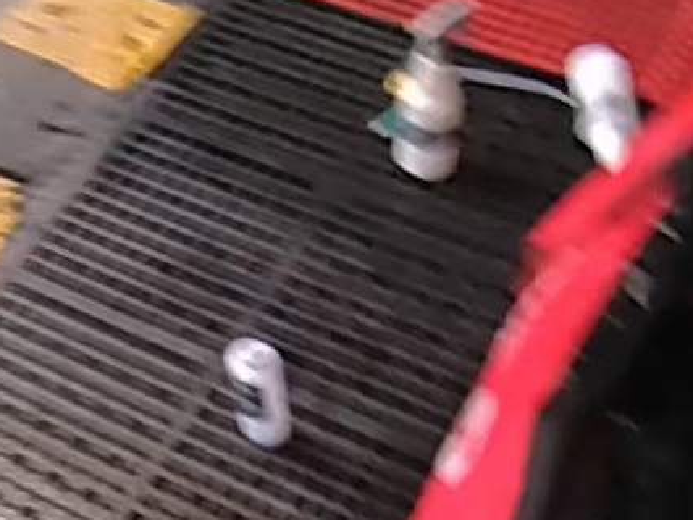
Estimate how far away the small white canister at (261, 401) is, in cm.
157.6
